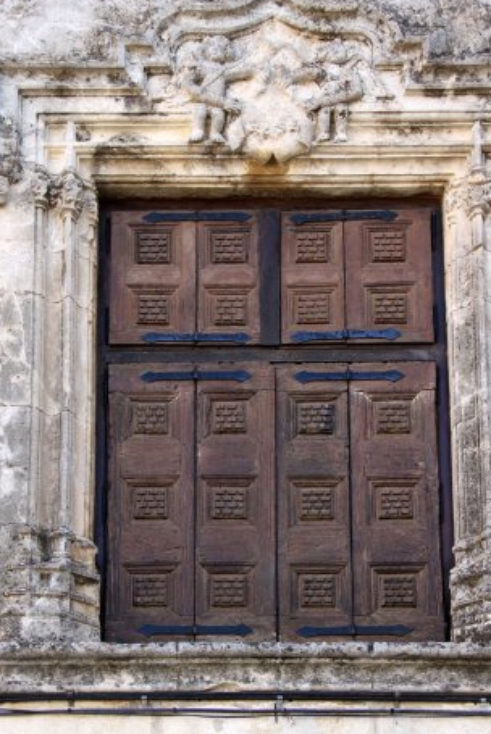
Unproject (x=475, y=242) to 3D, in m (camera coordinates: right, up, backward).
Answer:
(0.86, 0.46, -7.68)

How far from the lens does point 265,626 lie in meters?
7.38

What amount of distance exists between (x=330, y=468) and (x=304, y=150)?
1.21 m

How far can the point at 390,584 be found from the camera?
7.45 m

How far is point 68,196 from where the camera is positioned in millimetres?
7686

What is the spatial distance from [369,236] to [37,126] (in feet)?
4.33

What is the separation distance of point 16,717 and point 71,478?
92 centimetres

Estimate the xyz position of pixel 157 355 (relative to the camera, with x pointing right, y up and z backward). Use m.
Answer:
(-0.33, 0.04, -7.76)

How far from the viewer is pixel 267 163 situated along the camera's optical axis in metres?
7.81

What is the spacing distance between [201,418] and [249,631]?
2.70ft

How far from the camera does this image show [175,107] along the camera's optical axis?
307 inches

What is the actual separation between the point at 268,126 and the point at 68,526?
66.8 inches

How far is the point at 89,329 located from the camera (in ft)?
25.2

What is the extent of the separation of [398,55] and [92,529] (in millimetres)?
2134

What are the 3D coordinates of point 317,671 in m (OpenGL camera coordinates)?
(0.24, -1.03, -6.96)

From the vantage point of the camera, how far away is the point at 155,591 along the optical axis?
7447mm

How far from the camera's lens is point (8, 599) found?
718 centimetres

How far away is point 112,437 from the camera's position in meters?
7.64
